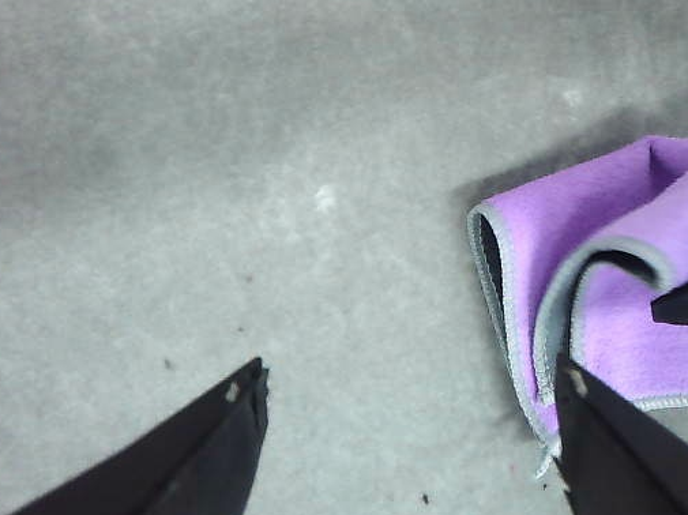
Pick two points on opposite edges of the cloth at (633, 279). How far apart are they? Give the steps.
Real size: about 12.9 cm
Edges: (596, 158), (673, 406)
Size in pixels = sqrt((673 - 596)^2 + (406 - 158)^2) = 260 px
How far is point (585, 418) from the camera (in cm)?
10.4
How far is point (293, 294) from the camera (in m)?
0.252
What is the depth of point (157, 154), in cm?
23.3
